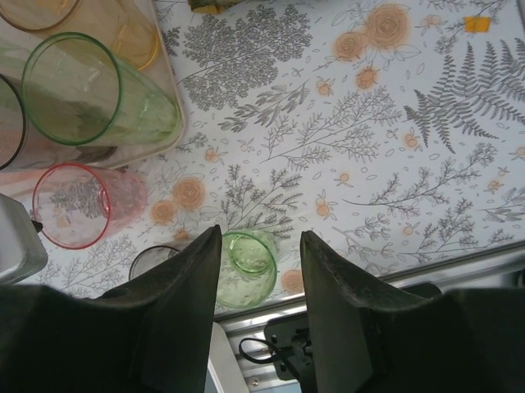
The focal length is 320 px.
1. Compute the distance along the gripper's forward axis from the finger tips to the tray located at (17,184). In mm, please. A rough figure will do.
192 millimetres.
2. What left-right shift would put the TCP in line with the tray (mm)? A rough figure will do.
Left by 316 millimetres.
